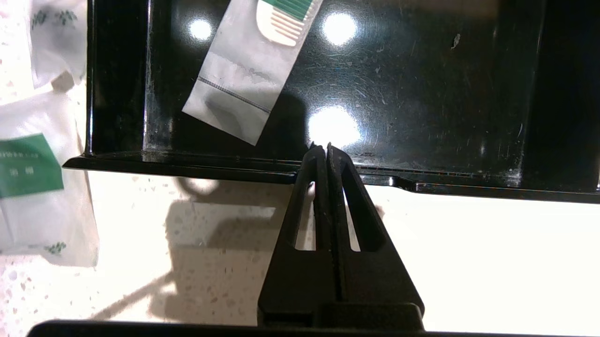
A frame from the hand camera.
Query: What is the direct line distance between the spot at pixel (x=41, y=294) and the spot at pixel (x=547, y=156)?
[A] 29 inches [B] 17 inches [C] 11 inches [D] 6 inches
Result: [C] 11 inches
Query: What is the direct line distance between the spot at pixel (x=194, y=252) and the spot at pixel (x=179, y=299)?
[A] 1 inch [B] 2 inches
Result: [A] 1 inch
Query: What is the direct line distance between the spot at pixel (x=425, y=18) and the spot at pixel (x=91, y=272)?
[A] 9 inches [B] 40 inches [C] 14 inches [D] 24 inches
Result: [A] 9 inches
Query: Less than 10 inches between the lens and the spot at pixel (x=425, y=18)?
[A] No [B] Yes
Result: [B] Yes
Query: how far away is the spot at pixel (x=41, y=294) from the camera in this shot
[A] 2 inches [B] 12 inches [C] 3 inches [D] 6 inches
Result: [D] 6 inches
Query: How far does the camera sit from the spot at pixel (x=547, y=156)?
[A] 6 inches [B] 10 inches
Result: [A] 6 inches
